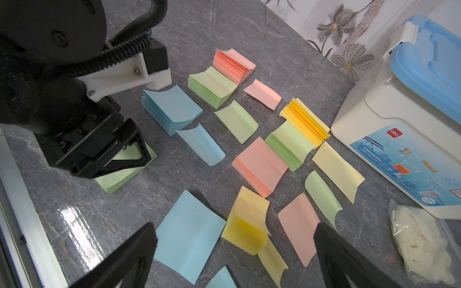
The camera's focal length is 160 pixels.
Prompt: gripper to the pink page at pixel (298,217): go left or go right?
Response: Right.

Prompt: How far do the fingertips need to slide left or right to match up with the green page at pixel (234,116)?
Response: 0.3 cm left.

Prompt: What lateral correction lines the TCP up with the blue page at pixel (189,230)?
Response: 6.2 cm left.

Prompt: How much more must the gripper move forward for its fingers to be level with the pink page at pixel (298,217)?
Response: 13.0 cm.

Prompt: Find the distance between the blue page at pixel (189,230) and the camera.
Response: 22.0 cm.

